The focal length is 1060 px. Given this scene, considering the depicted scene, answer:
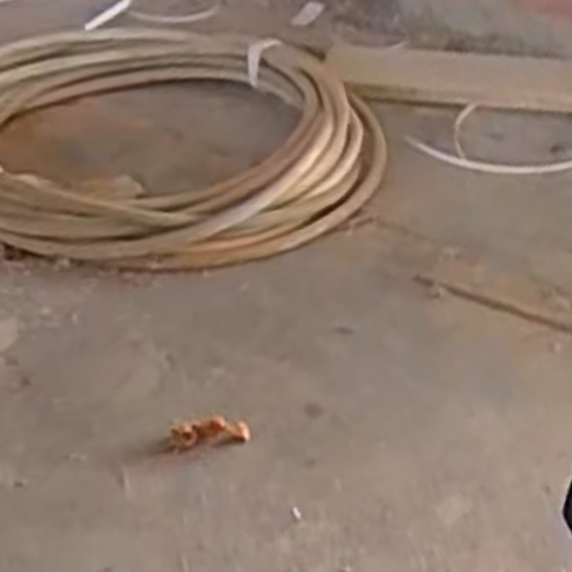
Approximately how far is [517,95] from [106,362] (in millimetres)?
546

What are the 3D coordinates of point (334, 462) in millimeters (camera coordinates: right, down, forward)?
(34, 124, 734)

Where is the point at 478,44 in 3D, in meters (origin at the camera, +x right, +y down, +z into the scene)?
(0.224, -0.278, 1.244)

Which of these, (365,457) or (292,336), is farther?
(292,336)

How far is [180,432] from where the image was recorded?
0.758 m

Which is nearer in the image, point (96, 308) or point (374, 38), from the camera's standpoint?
point (96, 308)

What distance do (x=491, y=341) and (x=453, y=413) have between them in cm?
8.7

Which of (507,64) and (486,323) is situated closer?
(486,323)

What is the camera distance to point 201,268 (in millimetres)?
934

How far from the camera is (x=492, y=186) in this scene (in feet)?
3.233

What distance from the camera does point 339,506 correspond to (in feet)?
2.306

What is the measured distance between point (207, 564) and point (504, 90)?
671 mm

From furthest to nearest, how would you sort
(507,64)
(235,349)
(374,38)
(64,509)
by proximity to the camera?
(374,38), (507,64), (235,349), (64,509)

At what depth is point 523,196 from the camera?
946 mm

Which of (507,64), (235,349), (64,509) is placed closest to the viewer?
(64,509)

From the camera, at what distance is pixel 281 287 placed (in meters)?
0.901

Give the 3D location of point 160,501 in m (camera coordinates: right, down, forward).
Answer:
(-0.085, 0.146, 0.716)

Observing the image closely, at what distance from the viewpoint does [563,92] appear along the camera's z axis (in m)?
1.128

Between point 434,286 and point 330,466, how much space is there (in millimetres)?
221

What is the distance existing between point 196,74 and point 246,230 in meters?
0.342

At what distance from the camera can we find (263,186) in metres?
0.943

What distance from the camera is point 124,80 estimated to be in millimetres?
1206

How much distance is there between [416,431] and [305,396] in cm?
9.1
